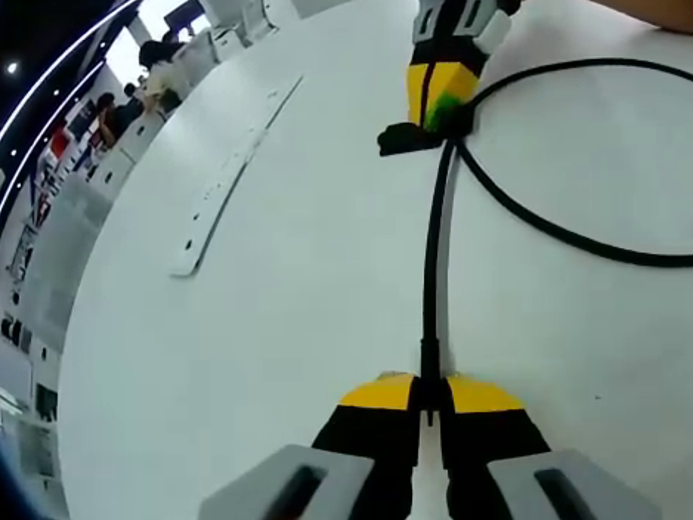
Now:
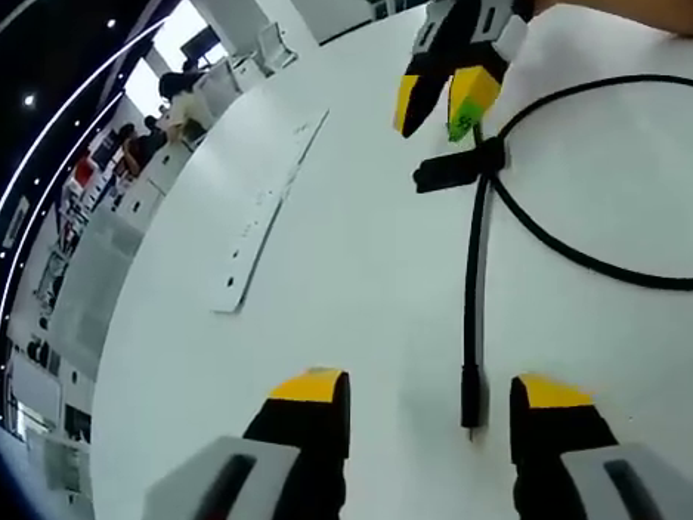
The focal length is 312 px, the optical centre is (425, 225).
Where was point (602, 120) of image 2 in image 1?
[578, 97]
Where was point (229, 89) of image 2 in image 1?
[208, 59]
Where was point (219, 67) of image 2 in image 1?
[200, 37]
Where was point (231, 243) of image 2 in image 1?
[192, 206]
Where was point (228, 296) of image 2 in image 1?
[185, 259]
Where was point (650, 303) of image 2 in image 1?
[622, 279]
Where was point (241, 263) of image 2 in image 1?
[200, 226]
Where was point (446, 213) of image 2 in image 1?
[409, 177]
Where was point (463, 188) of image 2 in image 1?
[427, 152]
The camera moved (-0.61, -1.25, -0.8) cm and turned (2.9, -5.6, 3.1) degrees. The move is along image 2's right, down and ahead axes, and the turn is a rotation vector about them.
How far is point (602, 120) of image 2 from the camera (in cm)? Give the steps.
Match in image 1: (578, 97)
Lens distortion: too large to triangulate
Depth ≈ 20.0 cm
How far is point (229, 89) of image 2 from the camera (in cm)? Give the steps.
Match in image 1: (208, 59)
Lens distortion: too large to triangulate
Depth ≈ 179.7 cm
